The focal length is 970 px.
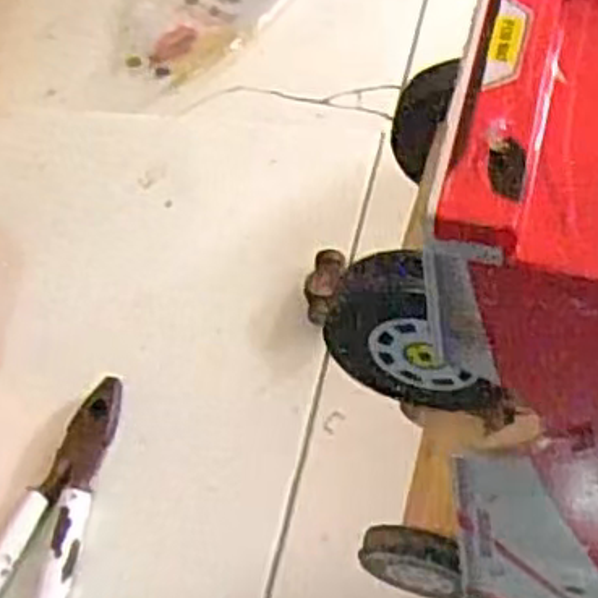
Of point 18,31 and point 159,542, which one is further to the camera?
point 18,31

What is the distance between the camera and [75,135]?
2.382ft

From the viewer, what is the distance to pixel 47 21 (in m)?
0.815

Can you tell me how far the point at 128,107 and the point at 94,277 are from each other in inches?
5.92

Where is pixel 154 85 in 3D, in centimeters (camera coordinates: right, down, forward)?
(-11.0, -16.5, 75.0)

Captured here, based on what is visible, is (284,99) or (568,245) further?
(284,99)

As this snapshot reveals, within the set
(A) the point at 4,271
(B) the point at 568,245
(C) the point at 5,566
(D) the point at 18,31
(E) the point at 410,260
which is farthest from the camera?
(D) the point at 18,31

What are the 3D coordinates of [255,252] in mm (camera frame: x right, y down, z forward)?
(-28, -32, 638)

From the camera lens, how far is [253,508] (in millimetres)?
553

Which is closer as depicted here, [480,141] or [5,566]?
[480,141]

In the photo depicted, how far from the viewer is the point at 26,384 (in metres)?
0.615

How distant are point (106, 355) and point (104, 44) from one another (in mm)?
297

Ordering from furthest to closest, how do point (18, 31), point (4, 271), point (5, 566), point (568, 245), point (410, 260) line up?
point (18, 31) > point (4, 271) > point (5, 566) > point (410, 260) > point (568, 245)

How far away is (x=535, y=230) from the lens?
17.6 cm

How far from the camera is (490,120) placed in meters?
0.188

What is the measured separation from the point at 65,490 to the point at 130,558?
52 mm

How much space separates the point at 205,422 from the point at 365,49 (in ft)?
1.057

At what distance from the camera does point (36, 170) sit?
2.334 feet

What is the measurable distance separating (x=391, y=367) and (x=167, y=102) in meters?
0.522

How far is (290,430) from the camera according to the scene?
1.884 ft

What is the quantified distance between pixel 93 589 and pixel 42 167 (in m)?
0.308

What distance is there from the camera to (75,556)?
54.5 cm

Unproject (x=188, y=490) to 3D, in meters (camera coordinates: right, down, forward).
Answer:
(-0.059, 0.103, 0.563)
